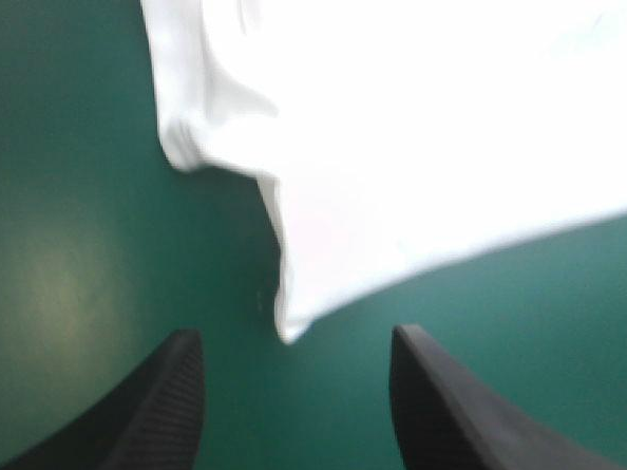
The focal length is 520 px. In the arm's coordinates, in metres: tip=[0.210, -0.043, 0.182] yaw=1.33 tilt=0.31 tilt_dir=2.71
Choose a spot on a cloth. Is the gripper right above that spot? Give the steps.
Cloth: pixel (416, 136)
Where the gripper would land: (283, 289)
Offset right in the picture: about 0.057 m
Offset up in the picture: about 0.061 m
Picture right, in the arm's axes = (cos(yaw), sin(yaw)) = (cos(1.33), sin(1.33)) = (0.238, 0.971)
Picture up, in the arm's axes = (-sin(yaw), cos(yaw)) = (-0.971, 0.238)
Move = offset right * picture right + offset up * picture up = 0.057 * (0.238, 0.971) + 0.061 * (-0.971, 0.238) = (-0.046, 0.070) m
Target = tip + move = (0.210, -0.043) + (-0.046, 0.070) = (0.164, 0.027) m
Length of the move = sqrt((-0.046)^2 + 0.070^2) = 0.084 m
Lined up (within 0.02 m)? 0.084 >= 0.02, so no
